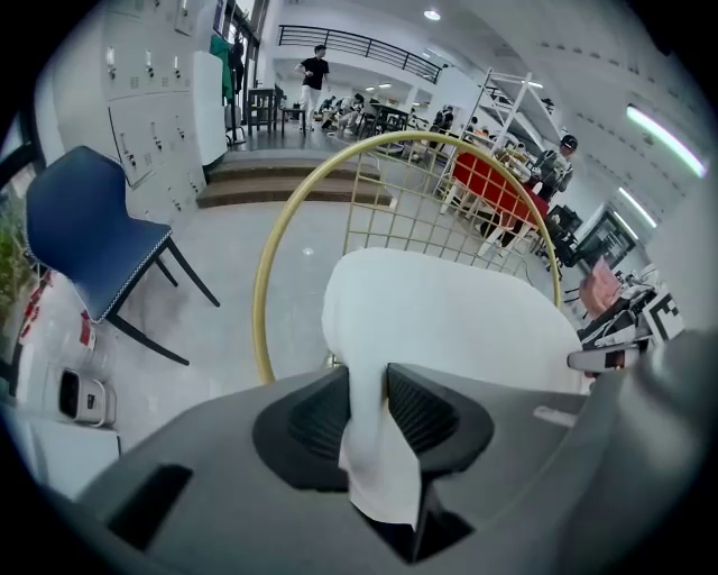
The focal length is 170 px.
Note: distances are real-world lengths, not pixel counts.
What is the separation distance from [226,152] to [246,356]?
2044 mm

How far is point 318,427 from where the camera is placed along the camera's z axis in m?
0.062

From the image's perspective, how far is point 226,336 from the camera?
0.579 meters

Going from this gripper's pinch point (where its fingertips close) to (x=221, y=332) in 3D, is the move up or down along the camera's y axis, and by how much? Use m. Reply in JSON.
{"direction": "down", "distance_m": 0.154}

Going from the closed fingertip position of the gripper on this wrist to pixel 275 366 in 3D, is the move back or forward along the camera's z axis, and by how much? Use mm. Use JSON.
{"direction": "forward", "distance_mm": 462}

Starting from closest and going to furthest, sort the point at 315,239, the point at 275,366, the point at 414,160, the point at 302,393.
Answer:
the point at 302,393 → the point at 275,366 → the point at 315,239 → the point at 414,160

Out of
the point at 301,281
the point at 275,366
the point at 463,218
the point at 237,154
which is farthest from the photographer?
the point at 463,218

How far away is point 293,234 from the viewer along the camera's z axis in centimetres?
103.6

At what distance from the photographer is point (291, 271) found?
0.857m

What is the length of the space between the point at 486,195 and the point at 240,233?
6.319 feet

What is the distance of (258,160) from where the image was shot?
1.326 metres

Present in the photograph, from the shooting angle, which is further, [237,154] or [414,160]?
[414,160]

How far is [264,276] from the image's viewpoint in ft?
0.473

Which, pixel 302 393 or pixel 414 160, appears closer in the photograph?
pixel 302 393

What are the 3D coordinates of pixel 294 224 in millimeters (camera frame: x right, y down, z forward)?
(-477, -419, 1103)

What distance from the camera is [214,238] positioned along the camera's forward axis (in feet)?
2.839

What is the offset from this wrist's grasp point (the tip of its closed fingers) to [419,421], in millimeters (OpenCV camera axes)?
(18, 10, -46)

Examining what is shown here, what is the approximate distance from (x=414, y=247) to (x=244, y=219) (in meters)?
1.275

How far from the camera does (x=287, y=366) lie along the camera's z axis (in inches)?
22.99

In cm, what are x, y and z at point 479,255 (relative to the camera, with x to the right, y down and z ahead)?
(109.9, -26.8, 140.9)

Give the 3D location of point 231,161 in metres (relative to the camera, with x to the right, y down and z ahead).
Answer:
(-1.338, -1.254, 1.245)

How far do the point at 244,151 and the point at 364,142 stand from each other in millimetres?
2073

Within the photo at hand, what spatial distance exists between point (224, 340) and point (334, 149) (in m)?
2.133

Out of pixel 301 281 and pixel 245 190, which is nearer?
pixel 301 281

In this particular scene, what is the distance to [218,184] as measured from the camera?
1100 millimetres

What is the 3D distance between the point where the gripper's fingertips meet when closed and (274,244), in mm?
135

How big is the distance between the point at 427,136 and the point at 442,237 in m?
1.443
